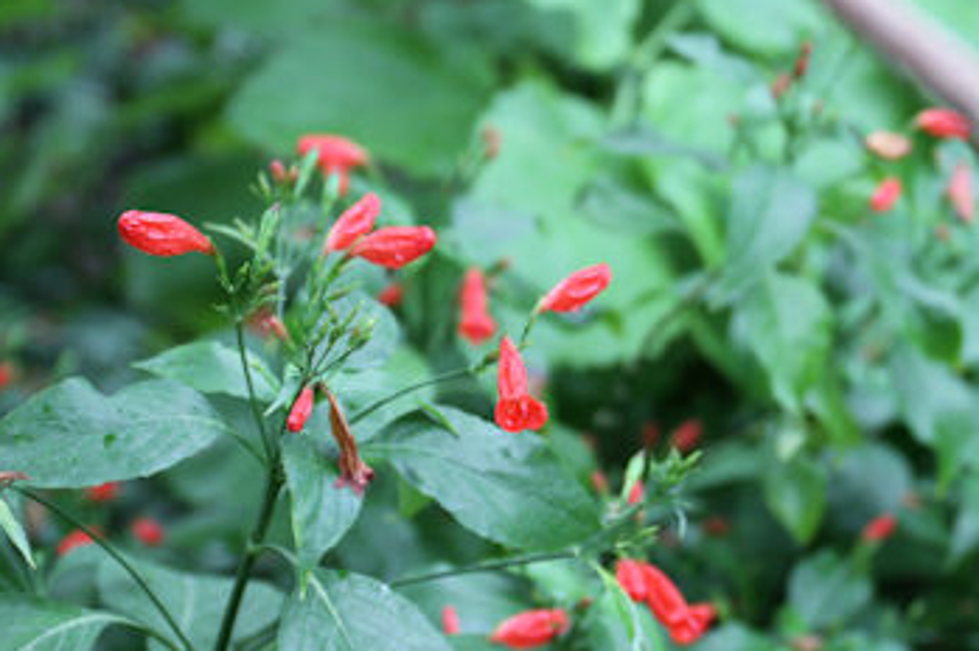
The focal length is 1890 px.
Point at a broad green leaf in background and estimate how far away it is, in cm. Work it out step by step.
Location: (368, 94)
Opposite edges: (239, 91), (486, 96)
Size in the image = √((486 - 239)² + (96 - 91)²) = 247 px
Actual size ≈ 9.6 cm
Depth = focal length · actual size / size in the image = 1890 · 9.6 / 247 = 73.5 cm
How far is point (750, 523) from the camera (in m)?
0.594
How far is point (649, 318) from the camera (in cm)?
61.0
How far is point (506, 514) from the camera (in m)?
0.399
